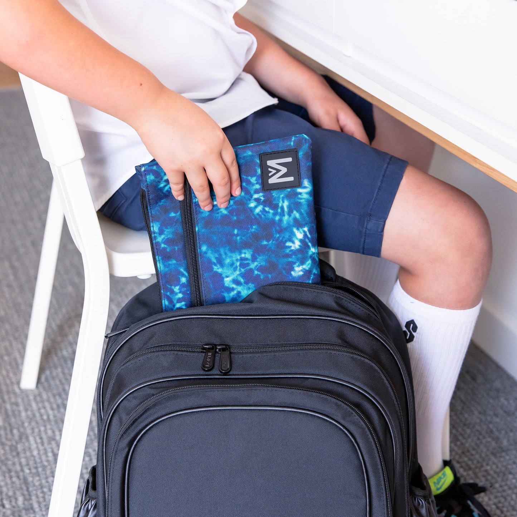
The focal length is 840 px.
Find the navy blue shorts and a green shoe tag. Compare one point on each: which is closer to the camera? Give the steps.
Navy blue shorts: at (334, 176), depth ≈ 102.6 cm
Green shoe tag: at (441, 481), depth ≈ 120.0 cm
Compare the depths: 102.6 < 120.0
Closer: navy blue shorts
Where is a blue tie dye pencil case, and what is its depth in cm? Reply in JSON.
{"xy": [235, 229], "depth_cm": 101.0}
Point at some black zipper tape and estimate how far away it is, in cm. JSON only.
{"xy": [190, 246], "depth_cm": 101.0}
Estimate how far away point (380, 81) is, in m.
1.000
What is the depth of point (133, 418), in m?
0.950
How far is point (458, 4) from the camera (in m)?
0.853
